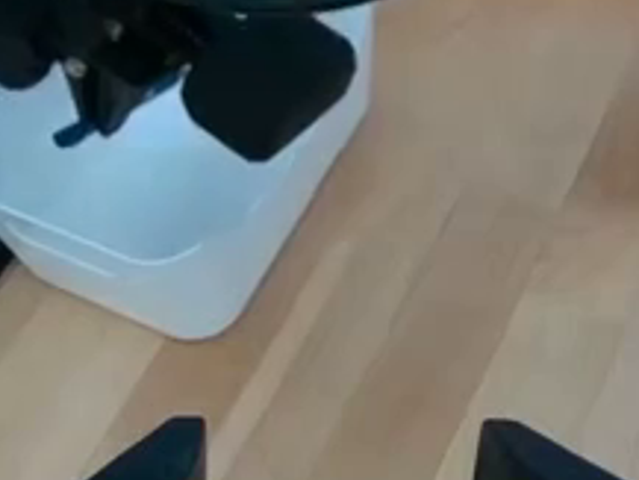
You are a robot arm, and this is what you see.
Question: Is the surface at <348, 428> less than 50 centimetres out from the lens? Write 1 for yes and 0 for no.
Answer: 1

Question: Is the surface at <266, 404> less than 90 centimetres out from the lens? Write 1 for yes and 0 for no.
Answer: 1

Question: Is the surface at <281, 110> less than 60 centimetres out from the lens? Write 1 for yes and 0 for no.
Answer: 1

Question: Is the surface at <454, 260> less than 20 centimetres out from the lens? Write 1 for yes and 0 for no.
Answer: 0

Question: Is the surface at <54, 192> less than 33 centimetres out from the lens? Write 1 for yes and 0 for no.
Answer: 0

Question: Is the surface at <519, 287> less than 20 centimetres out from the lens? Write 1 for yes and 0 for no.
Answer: 0

